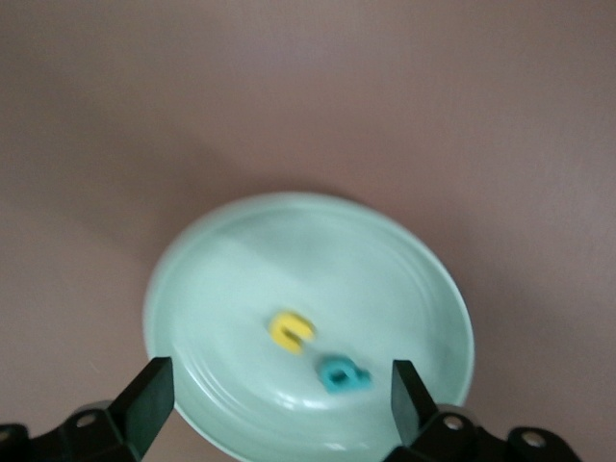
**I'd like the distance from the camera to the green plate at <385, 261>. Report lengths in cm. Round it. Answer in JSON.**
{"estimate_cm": 22}

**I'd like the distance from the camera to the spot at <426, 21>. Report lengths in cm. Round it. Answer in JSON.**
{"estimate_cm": 19}

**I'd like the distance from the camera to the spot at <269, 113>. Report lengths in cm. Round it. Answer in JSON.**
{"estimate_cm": 21}

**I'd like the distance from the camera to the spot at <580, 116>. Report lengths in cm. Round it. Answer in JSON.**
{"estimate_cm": 19}

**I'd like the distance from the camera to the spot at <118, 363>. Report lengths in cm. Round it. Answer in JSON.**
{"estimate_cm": 28}

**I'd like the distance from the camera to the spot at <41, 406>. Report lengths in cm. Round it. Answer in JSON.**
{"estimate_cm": 30}

